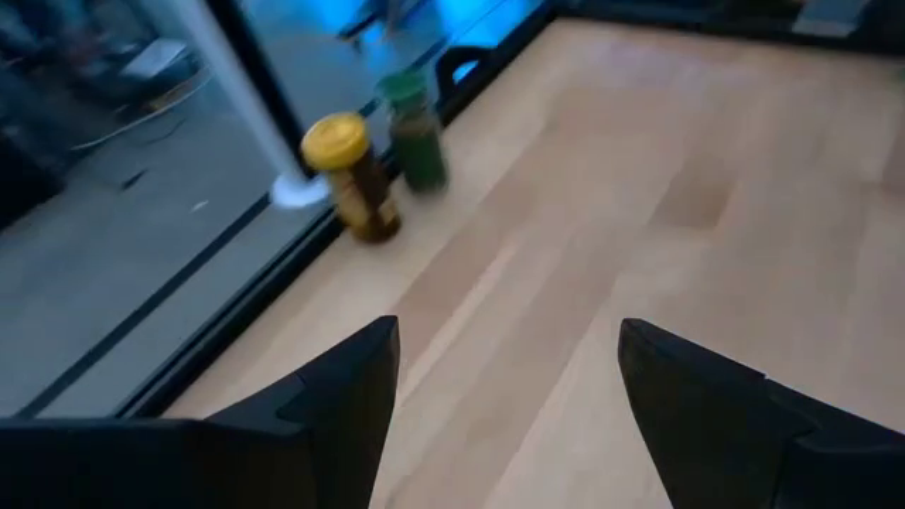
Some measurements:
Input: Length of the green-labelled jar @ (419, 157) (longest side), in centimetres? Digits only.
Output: 11.1
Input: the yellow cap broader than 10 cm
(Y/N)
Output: N
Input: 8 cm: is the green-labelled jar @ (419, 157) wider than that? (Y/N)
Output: N
